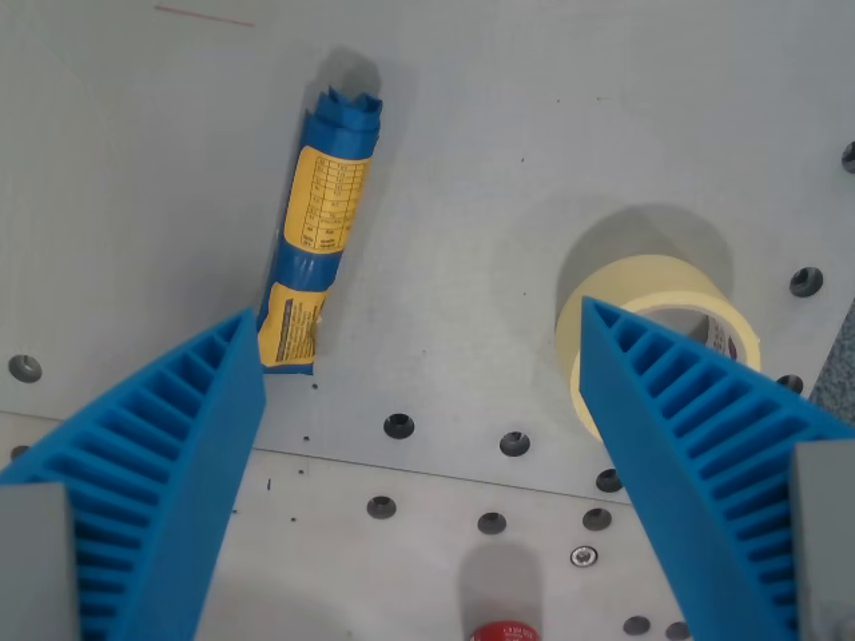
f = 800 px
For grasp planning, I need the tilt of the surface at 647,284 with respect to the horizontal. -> approx. 90 degrees
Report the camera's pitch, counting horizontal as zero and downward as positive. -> approx. 64 degrees
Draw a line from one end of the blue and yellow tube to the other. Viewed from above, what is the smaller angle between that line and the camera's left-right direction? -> approx. 73 degrees
